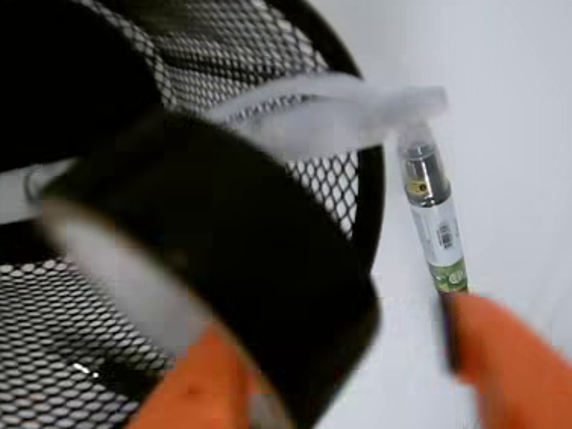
The 3D distance between the spot at (463, 3) and the spot at (255, 52) comes to 19 cm.
The 3D distance between the spot at (404, 311) and the spot at (334, 2) comes to 17 cm.
The 3D distance between the spot at (355, 407) and the spot at (493, 219) comes to 14 cm.
The range from the camera to the spot at (493, 219) is 32 cm.
In this image, the depth of the spot at (334, 2) is roughly 21 cm.
Weighing the spot at (255, 52) against the spot at (404, 311) for camera distance, the nearer is the spot at (255, 52).
When the spot at (355, 407) and the spot at (463, 3) are compared by camera distance, the farther is the spot at (355, 407).
